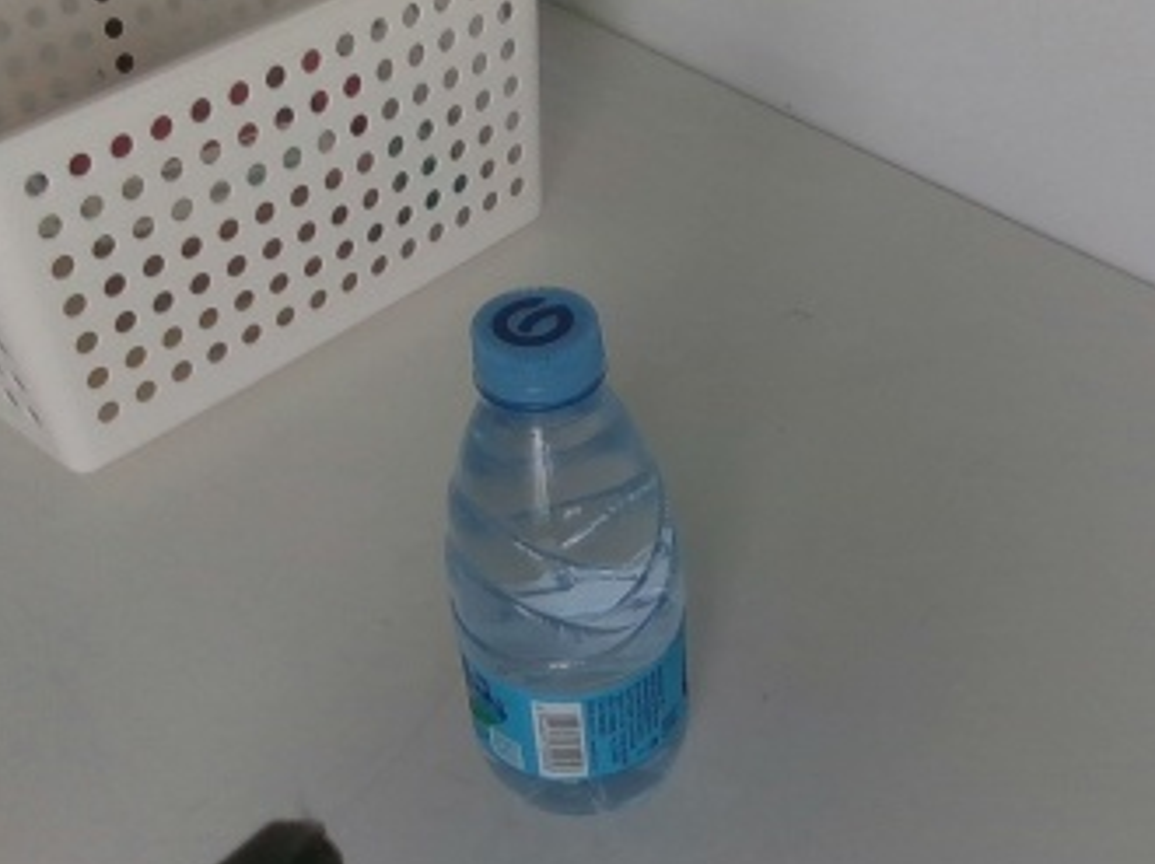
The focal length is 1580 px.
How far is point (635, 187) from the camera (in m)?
0.732
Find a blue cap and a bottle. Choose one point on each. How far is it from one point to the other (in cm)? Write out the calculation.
Blue cap: pixel (540, 348), depth ≈ 37.8 cm
Bottle: pixel (561, 561), depth ≈ 40.6 cm
Gap across the image ≈ 5.2 cm
Depth gap = 40.6 - 37.8 = 2.8 cm
Distance = √(gap across the image² + depth gap²) = √(5.2² + 2.8²) = 5.9 cm
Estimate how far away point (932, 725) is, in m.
0.494
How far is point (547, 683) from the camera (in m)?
0.427
